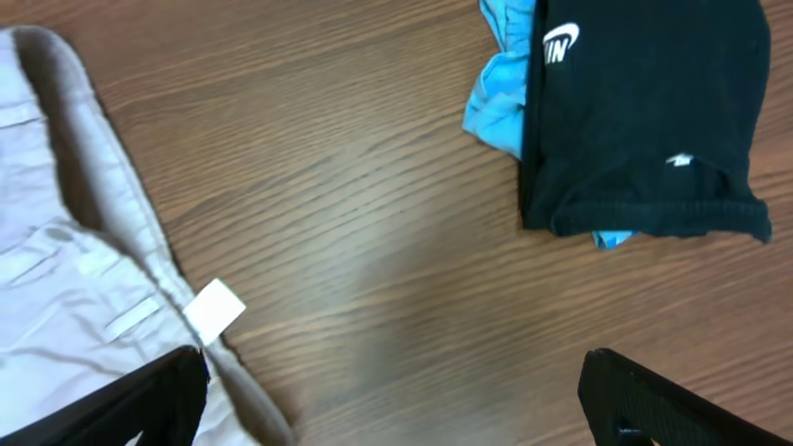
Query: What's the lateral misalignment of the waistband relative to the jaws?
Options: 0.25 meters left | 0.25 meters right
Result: 0.25 meters left
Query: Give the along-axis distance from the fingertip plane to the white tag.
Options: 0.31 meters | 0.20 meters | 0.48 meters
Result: 0.20 meters
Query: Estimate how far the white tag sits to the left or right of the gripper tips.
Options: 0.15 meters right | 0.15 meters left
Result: 0.15 meters left
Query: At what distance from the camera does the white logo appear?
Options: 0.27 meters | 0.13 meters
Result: 0.27 meters
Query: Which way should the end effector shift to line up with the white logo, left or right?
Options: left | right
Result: right
